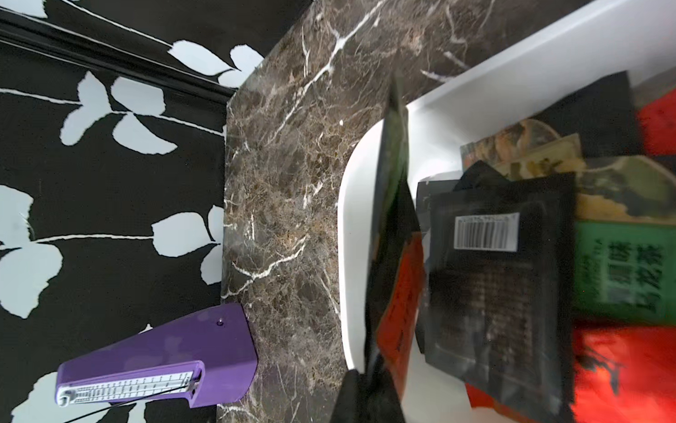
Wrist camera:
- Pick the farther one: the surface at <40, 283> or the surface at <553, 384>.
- the surface at <40, 283>
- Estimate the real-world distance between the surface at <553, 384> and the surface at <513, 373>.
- 1.5 cm
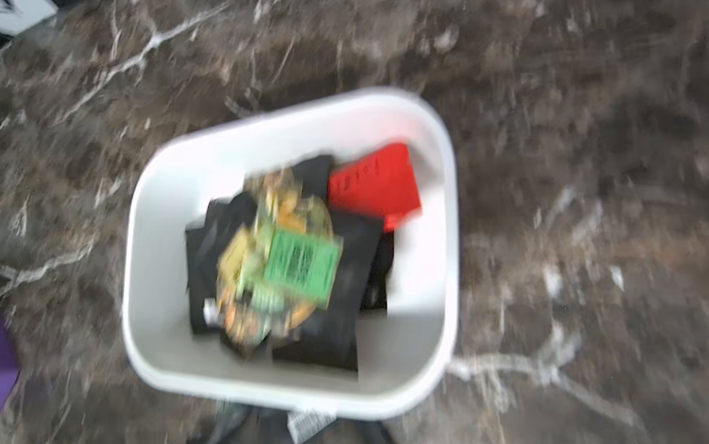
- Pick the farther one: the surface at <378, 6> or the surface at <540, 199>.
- the surface at <378, 6>
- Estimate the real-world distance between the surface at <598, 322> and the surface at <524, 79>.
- 14.0 cm
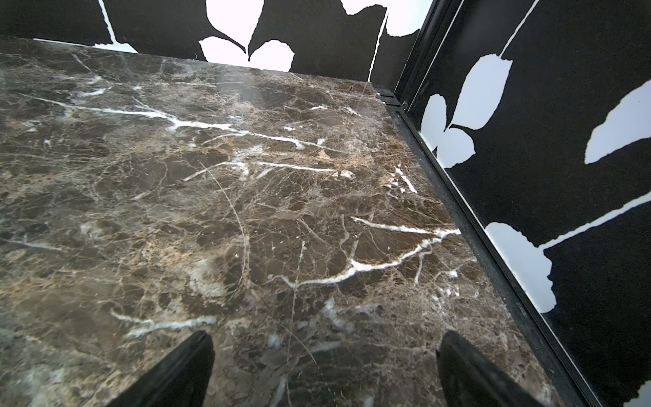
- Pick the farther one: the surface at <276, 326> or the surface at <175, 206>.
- the surface at <175, 206>
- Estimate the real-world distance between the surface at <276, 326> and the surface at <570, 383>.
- 21.9 cm
